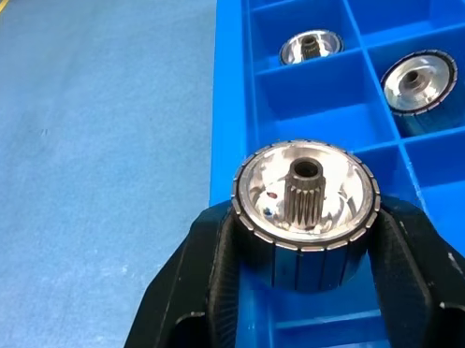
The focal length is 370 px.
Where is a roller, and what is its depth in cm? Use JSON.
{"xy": [305, 210], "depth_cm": 8.9}
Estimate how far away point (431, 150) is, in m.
0.136
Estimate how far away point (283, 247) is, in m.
0.085
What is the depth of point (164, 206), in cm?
18.8
